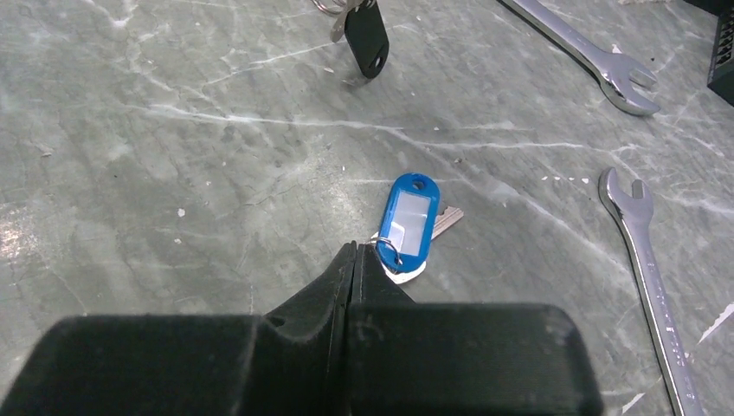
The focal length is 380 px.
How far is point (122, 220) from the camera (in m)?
0.13
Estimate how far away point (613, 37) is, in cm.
28.8
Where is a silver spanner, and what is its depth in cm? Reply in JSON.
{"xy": [630, 208], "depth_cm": 21.0}
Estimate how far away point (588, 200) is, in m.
0.21
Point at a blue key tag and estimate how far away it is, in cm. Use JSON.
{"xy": [411, 208], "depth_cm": 16.7}
